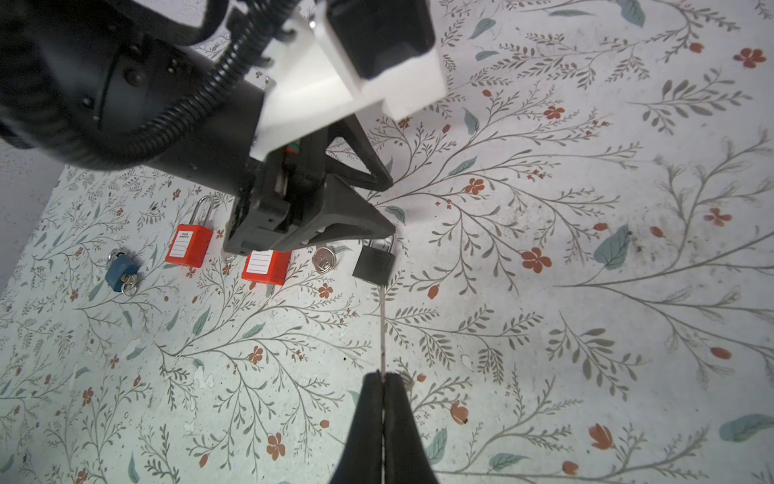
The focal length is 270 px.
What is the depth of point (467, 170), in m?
0.247
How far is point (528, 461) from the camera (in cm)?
16.8
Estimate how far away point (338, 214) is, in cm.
15.4
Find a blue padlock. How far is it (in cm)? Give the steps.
Location: (122, 278)
Edge pixels: (119, 291), (126, 254)
Size in the image = √((126 - 119)² + (291 - 254)²) = 38 px
Physical size ≈ 4.7 cm
Distance = focal length · physical size / size in the image = 270 · 4.7 / 38 = 33.4 cm
